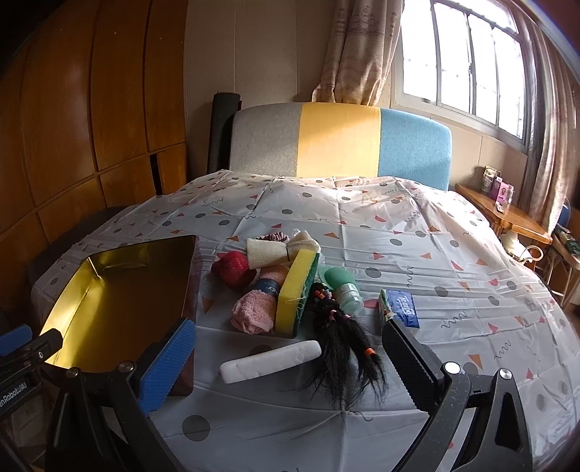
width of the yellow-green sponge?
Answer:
31 mm.
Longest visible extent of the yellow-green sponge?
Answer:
120 mm.
